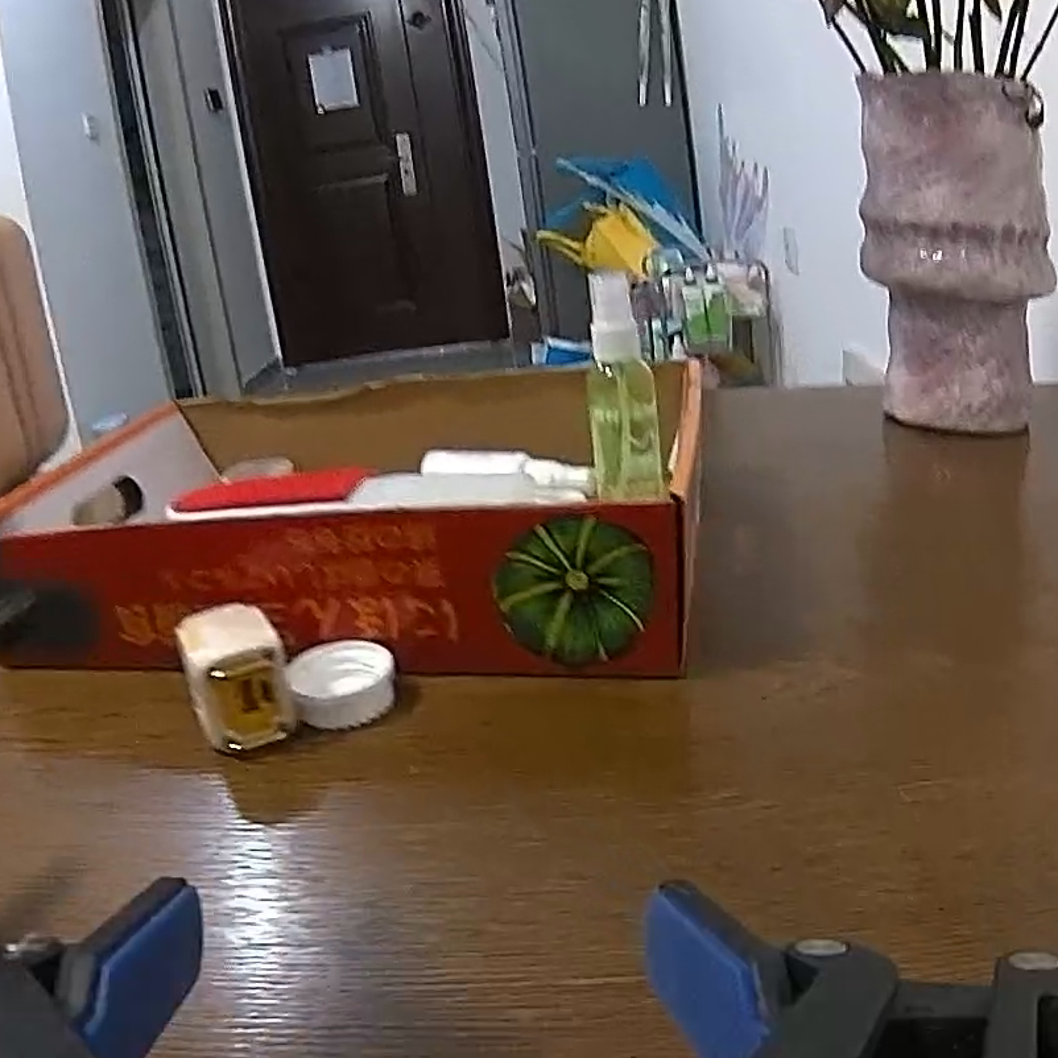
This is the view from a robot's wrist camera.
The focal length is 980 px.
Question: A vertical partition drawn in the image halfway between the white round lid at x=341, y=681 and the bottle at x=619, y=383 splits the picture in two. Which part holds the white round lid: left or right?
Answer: left

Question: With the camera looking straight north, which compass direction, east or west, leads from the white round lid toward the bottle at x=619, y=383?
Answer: east

